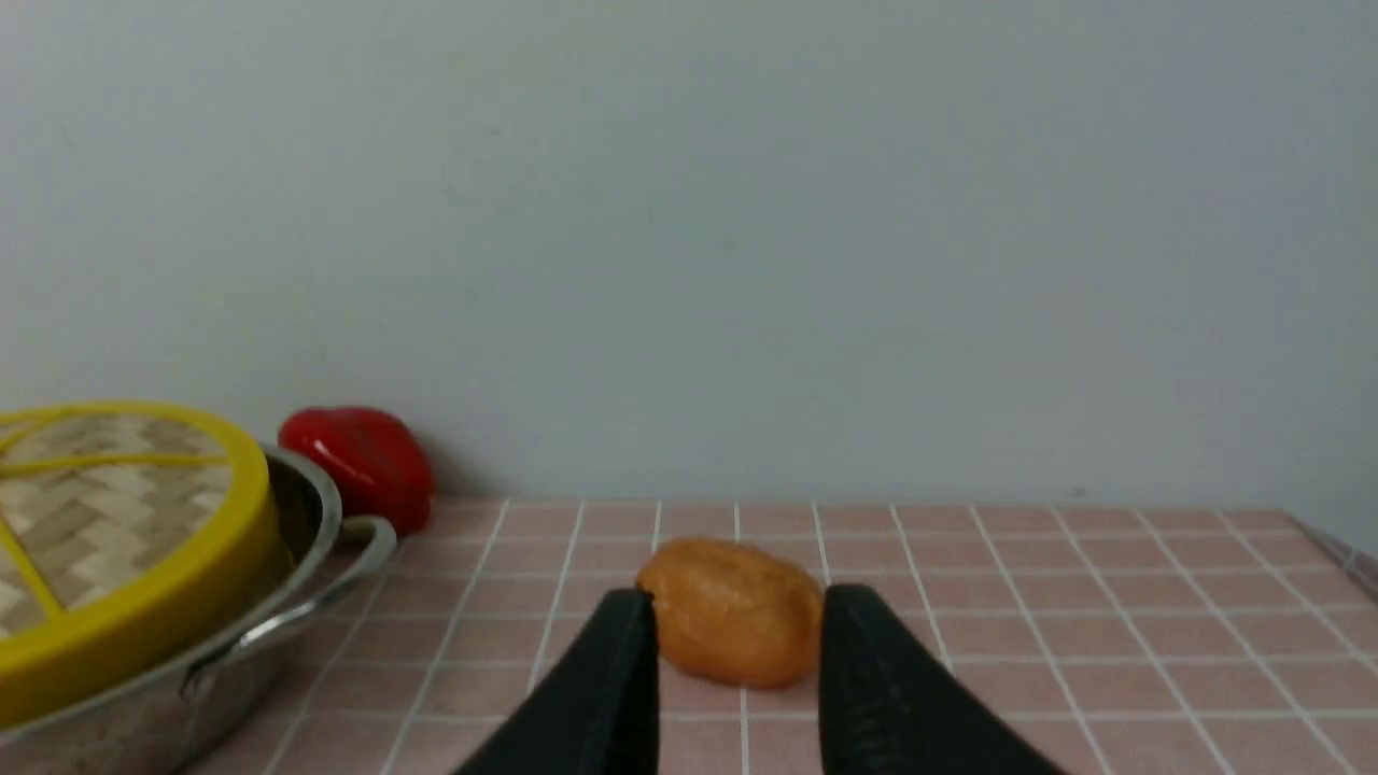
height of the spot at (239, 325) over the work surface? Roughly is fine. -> It's 11cm up.
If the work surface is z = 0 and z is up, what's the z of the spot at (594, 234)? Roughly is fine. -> Its height is 17cm.
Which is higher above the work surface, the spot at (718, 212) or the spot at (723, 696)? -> It's the spot at (718, 212).
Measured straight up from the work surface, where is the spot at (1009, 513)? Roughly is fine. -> It's 0cm up.
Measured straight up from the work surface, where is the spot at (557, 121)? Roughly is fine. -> It's 23cm up.
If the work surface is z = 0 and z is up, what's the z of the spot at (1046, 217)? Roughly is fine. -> It's 18cm up.
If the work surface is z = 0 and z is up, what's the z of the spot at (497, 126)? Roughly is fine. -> Its height is 23cm.
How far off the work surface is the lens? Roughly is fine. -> It's 28cm up.
